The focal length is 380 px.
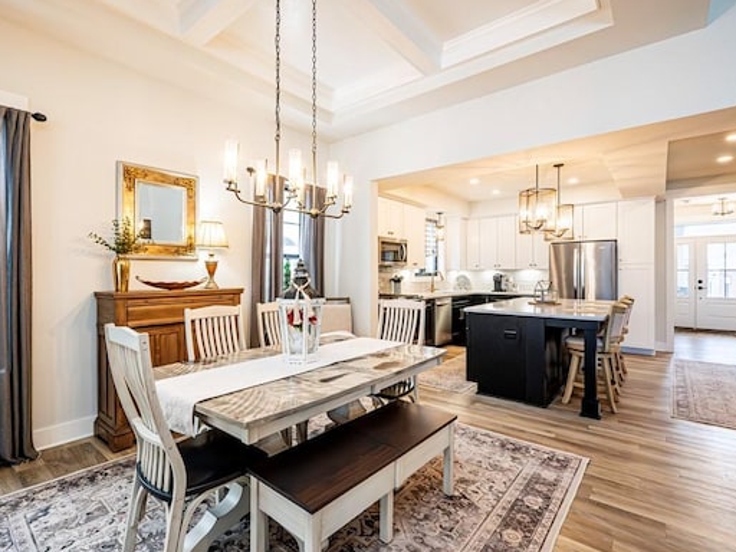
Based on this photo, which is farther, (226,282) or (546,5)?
(226,282)

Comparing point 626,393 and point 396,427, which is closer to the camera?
point 396,427

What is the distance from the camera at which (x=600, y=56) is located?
10.6 feet

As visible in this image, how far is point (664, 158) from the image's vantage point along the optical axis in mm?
4340

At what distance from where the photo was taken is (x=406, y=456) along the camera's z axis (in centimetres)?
184

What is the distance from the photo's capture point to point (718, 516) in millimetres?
2179

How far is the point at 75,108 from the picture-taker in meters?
2.72

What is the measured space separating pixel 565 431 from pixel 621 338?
1.57 metres

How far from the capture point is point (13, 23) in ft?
7.90

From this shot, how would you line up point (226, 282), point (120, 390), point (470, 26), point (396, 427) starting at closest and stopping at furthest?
1. point (120, 390)
2. point (396, 427)
3. point (470, 26)
4. point (226, 282)

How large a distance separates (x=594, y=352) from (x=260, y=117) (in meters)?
4.04

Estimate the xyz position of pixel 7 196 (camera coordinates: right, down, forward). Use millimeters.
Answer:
(-2409, -533, 2294)

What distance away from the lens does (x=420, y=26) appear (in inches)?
120

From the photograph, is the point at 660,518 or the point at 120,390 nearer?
the point at 120,390

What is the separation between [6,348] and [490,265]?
7.58 m

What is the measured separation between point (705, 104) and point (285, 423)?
3.52m

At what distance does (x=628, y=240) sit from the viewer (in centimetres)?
658

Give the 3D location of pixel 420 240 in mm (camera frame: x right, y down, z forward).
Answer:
(926, -654, 7160)

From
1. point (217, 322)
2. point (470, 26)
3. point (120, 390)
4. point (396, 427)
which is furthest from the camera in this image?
point (470, 26)

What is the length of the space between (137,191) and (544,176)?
6.00 metres

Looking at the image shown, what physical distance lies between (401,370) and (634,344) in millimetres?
5923

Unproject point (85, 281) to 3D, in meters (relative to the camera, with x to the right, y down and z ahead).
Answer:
(-2.23, 0.04, 2.77)

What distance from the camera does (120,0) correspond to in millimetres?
2371
